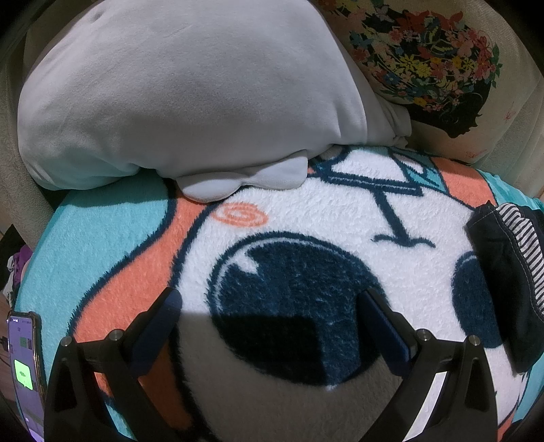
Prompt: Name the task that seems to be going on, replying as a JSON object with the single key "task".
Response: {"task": "handling or tidying soft items on a couch or bed"}

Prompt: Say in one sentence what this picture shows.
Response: A gripper's dark fingers reach over a colourful patterned blanket, with a plain light grey pillow and a floral pillow behind it.

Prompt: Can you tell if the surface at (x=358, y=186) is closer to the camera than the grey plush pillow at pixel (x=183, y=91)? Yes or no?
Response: no

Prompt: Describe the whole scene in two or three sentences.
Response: A fluffy blanket patterned in white, navy, teal and orange is spread over what looks like a couch or bed, with a light grey pillow and a beige pillow with a floral design resting at the back. A dark piece of fabric with a striped part lies at the right edge, and a device with a small green patch on it is partly visible at the lower left. Dark gripper fingers with metal screws extend into view from the bottom.

